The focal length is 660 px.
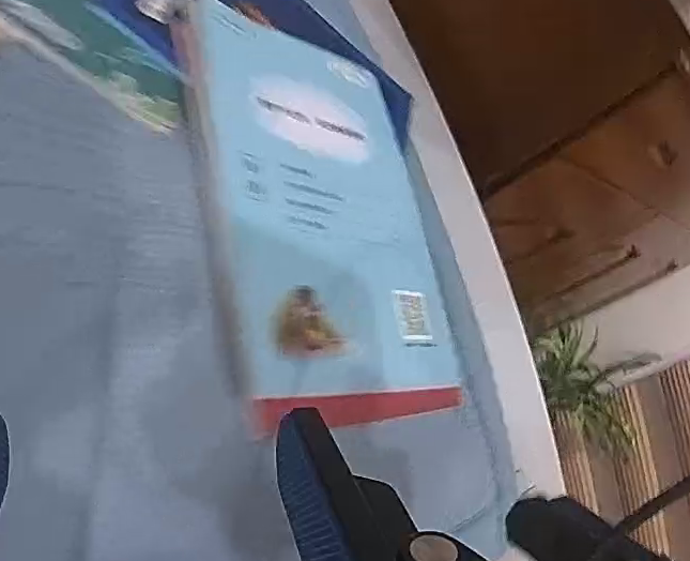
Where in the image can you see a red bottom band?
(365, 408)

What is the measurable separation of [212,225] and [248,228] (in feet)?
0.06

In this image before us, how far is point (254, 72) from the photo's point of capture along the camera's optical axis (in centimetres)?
34.4

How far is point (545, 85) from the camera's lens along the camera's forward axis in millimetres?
556

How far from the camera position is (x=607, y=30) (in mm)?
510

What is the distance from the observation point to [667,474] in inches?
56.99

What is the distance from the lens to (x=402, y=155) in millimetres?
442

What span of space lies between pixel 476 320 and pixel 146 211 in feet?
0.80

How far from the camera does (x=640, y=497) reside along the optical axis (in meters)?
1.48

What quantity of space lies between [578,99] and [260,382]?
0.41 m

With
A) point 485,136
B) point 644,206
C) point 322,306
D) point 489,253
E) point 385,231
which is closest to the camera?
point 322,306

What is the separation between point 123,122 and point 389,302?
6.67 inches

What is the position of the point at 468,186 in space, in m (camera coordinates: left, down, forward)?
(-0.102, -0.073, 0.524)

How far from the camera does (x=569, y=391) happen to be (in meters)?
1.62

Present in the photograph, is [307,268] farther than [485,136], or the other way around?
[485,136]

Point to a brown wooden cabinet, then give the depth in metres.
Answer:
[551,41], 0.549 metres

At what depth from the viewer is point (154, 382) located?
0.786 ft

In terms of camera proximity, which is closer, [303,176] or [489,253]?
[303,176]

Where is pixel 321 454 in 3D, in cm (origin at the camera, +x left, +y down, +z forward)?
(0.3, 2.7, 10.3)
